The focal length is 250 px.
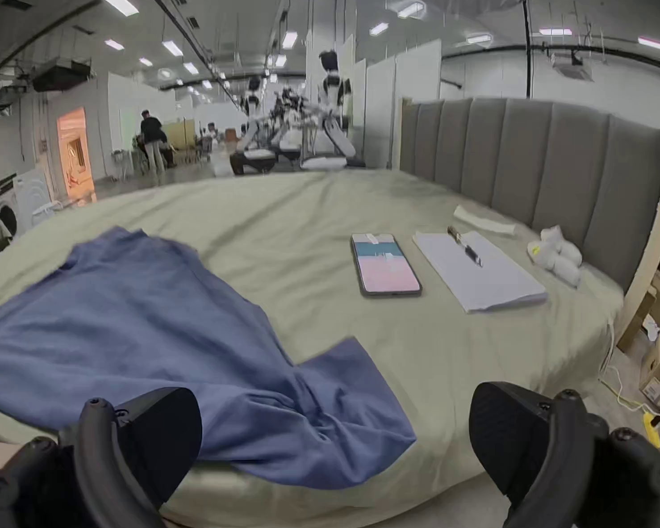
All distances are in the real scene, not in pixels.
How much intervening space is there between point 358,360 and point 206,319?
0.153 meters

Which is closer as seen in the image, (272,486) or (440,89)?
(272,486)

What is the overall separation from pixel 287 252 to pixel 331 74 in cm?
262.2

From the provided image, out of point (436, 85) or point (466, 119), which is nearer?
point (466, 119)

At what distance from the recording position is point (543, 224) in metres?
0.499

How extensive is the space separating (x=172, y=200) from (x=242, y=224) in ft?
1.387

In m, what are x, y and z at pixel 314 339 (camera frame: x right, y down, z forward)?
(-0.015, 0.073, 0.238)

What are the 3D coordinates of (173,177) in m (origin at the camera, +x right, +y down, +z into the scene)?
(-3.387, -1.891, 4.632)

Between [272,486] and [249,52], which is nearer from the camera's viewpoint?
[272,486]

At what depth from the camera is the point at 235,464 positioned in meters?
0.127

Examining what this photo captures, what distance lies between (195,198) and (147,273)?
499mm

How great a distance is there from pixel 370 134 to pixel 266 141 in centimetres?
216.5

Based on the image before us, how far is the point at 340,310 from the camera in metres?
0.277

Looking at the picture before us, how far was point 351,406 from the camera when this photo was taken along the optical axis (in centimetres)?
16.0

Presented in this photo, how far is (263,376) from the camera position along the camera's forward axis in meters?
0.180

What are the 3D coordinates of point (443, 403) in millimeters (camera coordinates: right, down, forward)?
(92, 112, 173)

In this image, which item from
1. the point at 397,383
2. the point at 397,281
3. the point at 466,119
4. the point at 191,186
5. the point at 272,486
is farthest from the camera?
the point at 191,186

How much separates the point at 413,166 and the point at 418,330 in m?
1.022

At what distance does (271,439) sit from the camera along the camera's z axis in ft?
0.447

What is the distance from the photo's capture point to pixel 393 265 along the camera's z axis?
357mm

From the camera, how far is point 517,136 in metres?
0.521

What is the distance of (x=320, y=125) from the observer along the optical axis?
2553mm

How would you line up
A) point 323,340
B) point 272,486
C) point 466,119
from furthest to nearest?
point 466,119, point 323,340, point 272,486
